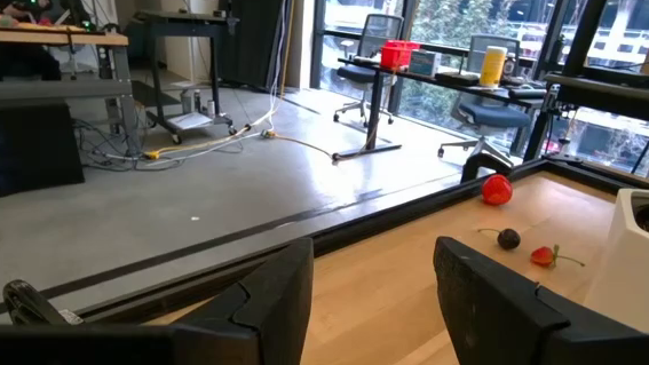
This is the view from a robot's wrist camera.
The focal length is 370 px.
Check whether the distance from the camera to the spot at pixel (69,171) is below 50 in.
No.

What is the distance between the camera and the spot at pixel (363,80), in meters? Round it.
3.37 m.

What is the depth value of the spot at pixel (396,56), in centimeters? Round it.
213 cm.

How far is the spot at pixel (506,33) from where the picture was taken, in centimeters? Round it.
286 cm.

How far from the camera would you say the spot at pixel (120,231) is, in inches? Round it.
66 in.

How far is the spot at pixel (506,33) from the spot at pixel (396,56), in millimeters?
1315 mm.

